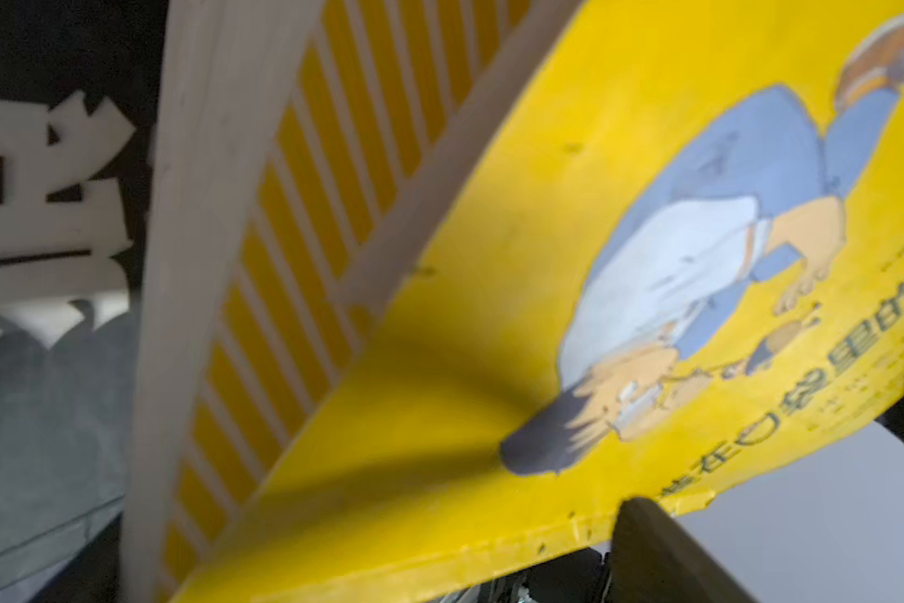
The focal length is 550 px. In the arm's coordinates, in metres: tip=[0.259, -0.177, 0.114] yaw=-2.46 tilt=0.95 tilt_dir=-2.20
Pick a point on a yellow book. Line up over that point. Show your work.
Yellow book: at (650, 60)
Where the gripper would land: (377, 534)
Offset right in the image ≈ 0.003 m
Offset up in the image ≈ 0.074 m
Image right, in the arm's axes = (cos(yaw), sin(yaw)) = (cos(-2.46), sin(-2.46)) = (-0.777, -0.630)
Image up, in the arm's axes = (-sin(yaw), cos(yaw)) = (0.630, -0.777)
Move = offset right · image right + offset up · image up = 0.003 · (-0.777, -0.630) + 0.074 · (0.630, -0.777) = (0.044, -0.059) m
New position = tip + move = (0.259, -0.177) + (0.044, -0.059) = (0.303, -0.236) m
Distance to move = √(0.044² + (-0.059)²) = 0.074 m
Lined up before moving (within 0.02 m)? 0.074 ≥ 0.02, so no
